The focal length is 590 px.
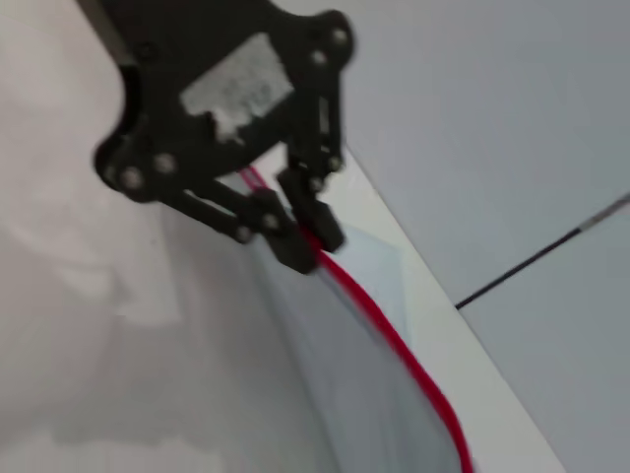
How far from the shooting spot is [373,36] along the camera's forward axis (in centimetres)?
46.9

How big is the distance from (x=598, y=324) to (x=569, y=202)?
8.4 cm

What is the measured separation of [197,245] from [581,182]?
0.806 ft

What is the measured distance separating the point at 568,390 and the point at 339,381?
177 millimetres

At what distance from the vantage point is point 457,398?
0.413 meters

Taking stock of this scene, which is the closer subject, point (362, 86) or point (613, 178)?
point (613, 178)

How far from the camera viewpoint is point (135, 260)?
1.086ft

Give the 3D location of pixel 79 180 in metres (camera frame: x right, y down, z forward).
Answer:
(-0.137, -0.032, 0.339)

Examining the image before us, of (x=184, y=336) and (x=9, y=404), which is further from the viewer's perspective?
(x=184, y=336)

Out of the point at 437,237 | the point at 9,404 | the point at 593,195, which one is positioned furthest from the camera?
the point at 437,237

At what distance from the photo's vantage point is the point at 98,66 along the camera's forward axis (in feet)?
1.290

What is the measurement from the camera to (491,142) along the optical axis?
41.9cm

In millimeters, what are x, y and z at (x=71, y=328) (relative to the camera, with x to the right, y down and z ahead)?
(-122, 44, 292)

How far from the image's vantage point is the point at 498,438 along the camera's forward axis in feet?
1.362

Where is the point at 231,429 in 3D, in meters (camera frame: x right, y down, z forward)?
(-0.046, 0.099, 0.310)

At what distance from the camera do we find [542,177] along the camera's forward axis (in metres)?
0.401

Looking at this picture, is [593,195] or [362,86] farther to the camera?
[362,86]

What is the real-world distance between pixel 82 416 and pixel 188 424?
5.1 centimetres

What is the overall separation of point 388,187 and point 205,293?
20.2cm

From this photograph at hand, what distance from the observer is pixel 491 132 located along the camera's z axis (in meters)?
0.418

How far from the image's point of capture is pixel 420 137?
45.8cm

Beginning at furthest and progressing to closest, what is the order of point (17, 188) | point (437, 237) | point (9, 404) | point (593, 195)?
1. point (437, 237)
2. point (593, 195)
3. point (17, 188)
4. point (9, 404)

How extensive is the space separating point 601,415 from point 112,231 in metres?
0.342
